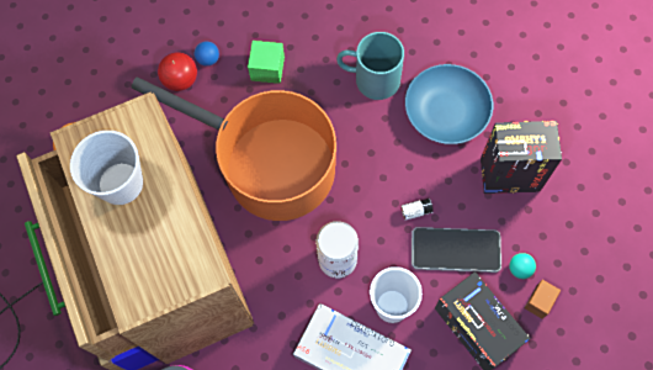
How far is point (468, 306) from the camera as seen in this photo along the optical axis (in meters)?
1.329

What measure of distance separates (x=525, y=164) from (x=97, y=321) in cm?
69.4

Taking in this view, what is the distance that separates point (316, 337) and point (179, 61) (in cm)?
54.8

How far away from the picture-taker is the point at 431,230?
4.750 feet

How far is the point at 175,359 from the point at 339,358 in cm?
27.1

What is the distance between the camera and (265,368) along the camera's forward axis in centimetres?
138.6

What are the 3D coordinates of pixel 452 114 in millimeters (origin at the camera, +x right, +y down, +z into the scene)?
(229, -129, 1522)

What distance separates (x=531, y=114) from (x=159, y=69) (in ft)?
2.230

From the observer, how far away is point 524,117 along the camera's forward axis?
1521 mm

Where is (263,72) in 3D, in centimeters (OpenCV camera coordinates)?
(-11.5, -20.5, 151.6)

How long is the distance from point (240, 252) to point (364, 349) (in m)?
0.272

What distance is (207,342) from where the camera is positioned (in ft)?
4.504

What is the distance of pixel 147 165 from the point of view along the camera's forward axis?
1.174 meters

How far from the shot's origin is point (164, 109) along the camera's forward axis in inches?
60.71

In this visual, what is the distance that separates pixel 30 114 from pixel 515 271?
91.7cm

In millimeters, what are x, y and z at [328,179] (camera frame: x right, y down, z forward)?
(3, -9, 1407)

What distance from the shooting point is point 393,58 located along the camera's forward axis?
152.8 cm

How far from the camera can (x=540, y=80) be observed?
60.81 inches
